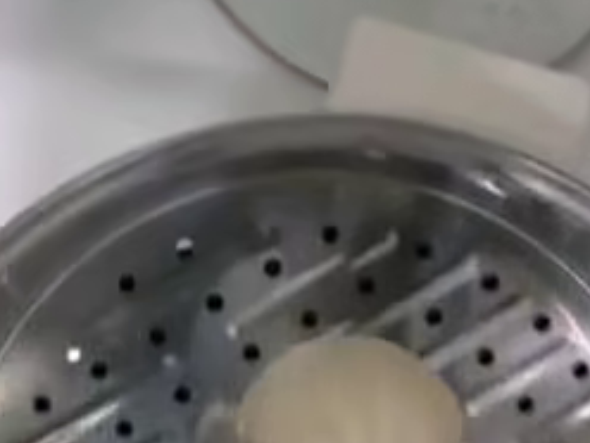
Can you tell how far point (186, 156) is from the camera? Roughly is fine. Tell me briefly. It's 11 in away.
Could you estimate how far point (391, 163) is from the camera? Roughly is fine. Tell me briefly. About 10 in from the camera.
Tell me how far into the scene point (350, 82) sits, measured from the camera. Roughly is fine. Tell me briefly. About 17 in from the camera.
